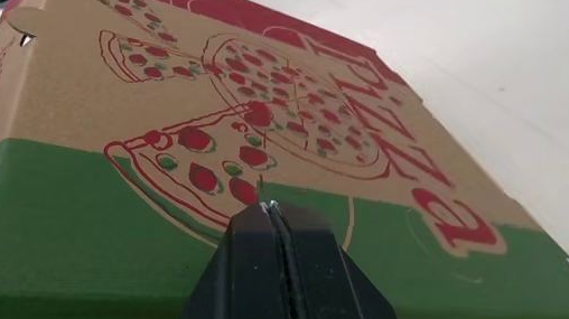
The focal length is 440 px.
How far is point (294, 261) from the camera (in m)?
0.07
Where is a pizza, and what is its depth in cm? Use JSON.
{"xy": [298, 110], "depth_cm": 17.8}
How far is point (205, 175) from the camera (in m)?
0.12
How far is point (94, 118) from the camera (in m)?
0.12
